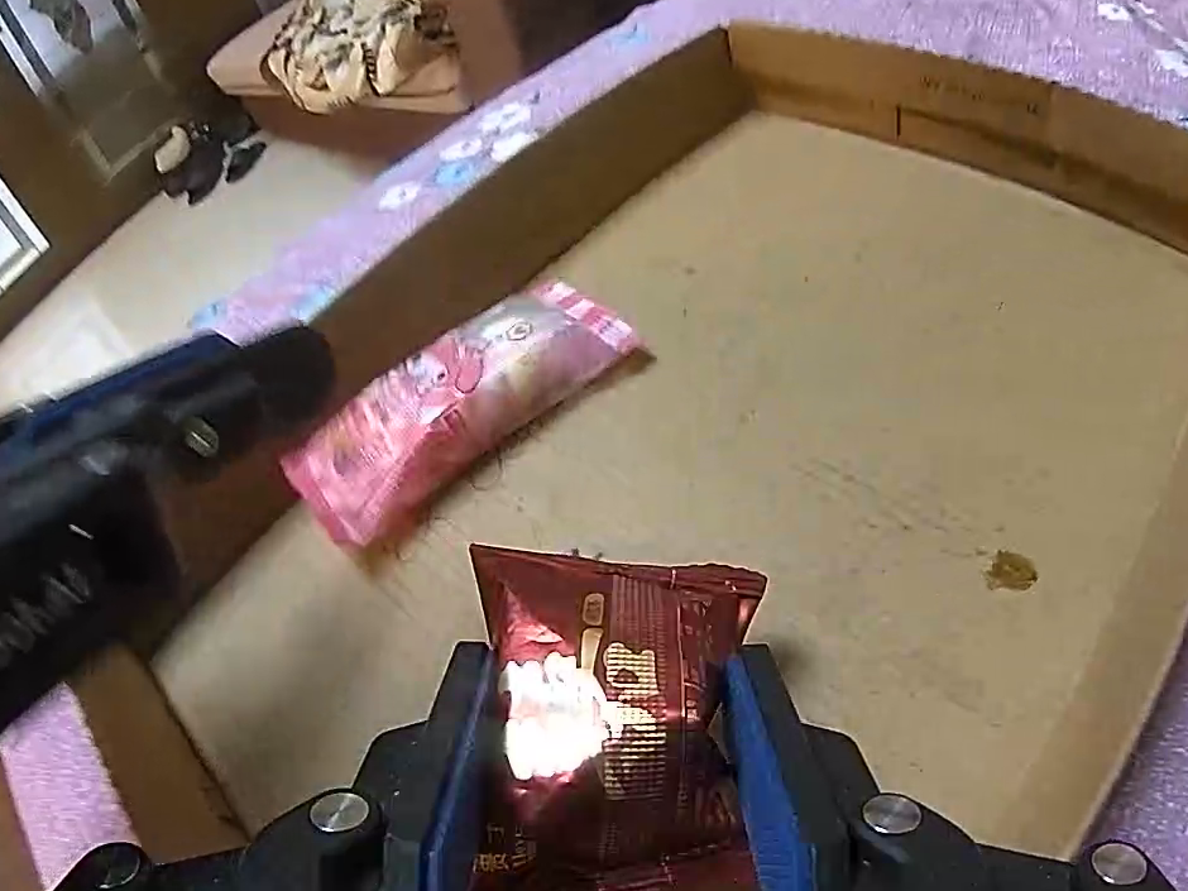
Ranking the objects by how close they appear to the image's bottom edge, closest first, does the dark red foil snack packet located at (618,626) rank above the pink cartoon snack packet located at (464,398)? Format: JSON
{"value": "yes"}
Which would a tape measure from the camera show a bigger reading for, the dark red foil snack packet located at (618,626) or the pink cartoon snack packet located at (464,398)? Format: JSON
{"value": "the pink cartoon snack packet"}
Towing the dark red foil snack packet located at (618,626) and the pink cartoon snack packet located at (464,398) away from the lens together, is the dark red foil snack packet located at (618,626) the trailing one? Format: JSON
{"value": "yes"}
